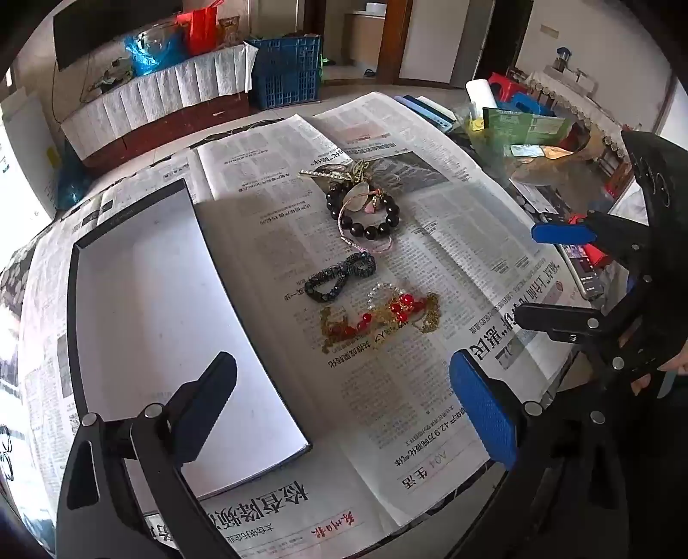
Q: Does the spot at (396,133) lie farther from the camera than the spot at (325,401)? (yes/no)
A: yes
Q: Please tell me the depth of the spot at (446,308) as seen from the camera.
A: about 22.8 cm
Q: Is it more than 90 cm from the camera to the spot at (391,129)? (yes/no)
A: no
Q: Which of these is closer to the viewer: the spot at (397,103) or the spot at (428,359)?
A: the spot at (428,359)
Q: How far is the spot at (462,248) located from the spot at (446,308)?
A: about 8.1 cm
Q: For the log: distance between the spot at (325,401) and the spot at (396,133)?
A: about 41.9 cm
